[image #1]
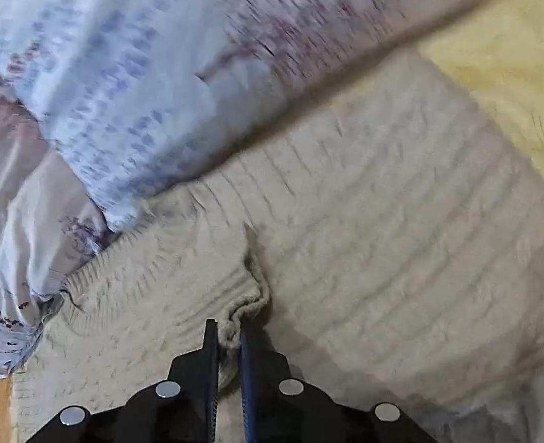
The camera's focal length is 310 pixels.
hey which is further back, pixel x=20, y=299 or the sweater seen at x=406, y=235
Pixel x=20, y=299
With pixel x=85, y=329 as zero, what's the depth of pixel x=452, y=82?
-11.7 cm
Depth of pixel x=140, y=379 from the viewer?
16.2 cm
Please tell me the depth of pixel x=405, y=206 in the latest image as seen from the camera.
11.5 cm
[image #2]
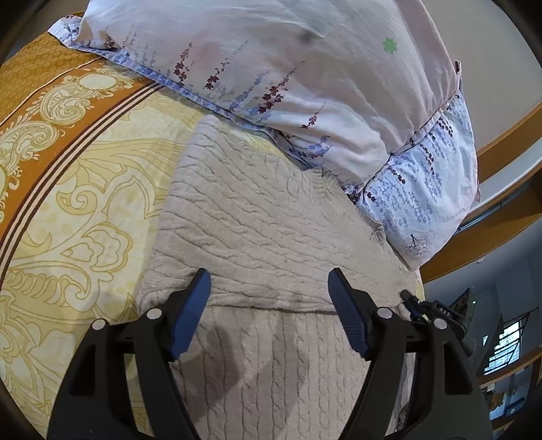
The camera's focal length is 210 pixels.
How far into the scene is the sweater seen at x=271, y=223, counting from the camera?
18.1 cm
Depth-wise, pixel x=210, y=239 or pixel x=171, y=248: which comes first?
Pixel x=171, y=248
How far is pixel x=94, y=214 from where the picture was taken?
9.4 cm
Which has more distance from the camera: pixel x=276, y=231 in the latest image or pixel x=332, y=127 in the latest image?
Pixel x=332, y=127 in the latest image
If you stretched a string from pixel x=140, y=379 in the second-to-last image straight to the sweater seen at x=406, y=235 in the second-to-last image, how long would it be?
16.9 cm
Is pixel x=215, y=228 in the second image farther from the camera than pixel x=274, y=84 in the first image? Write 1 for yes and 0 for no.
0
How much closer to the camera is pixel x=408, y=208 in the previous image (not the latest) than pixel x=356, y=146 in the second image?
13.8 cm
